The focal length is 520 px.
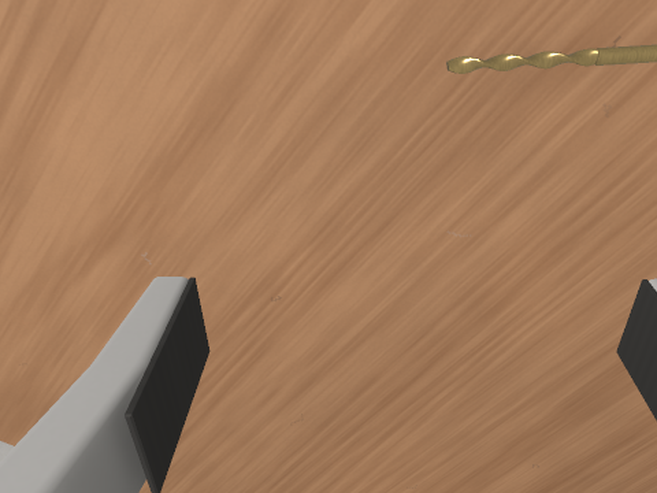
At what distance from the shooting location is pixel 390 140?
5.22 inches

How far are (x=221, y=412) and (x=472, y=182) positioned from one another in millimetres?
119

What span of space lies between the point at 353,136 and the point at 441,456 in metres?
0.132

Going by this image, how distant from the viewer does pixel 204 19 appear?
4.73 inches

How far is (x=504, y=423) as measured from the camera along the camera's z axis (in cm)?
18.7

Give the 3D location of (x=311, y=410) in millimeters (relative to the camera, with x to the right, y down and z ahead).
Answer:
(-6, 58, 186)

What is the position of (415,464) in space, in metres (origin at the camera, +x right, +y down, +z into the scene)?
(0.034, 0.085, 0.201)

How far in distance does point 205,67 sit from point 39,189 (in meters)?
0.058

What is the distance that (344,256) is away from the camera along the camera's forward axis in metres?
0.152

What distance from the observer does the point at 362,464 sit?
20.2cm

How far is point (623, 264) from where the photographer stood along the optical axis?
0.489 ft

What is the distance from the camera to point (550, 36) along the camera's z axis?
0.117 m

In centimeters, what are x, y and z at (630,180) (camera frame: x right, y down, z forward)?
(8.1, -1.8, 13.5)

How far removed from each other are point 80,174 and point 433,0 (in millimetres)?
98

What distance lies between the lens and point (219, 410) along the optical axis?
18.8 centimetres

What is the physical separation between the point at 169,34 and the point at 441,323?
110 mm

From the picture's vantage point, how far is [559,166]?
13.4cm
